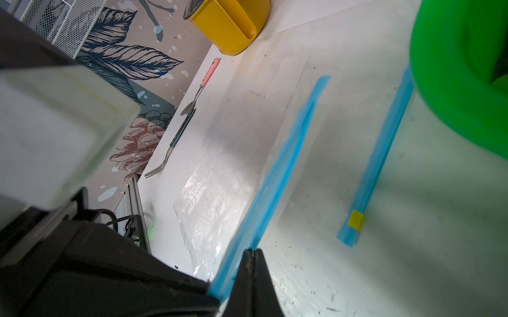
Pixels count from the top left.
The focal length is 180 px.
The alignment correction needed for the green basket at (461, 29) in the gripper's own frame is 95 millimetres right and 100 millimetres up.
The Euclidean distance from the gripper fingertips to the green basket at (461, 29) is 142 millimetres.
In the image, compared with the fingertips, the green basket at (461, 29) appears higher.
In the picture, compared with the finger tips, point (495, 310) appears lower.
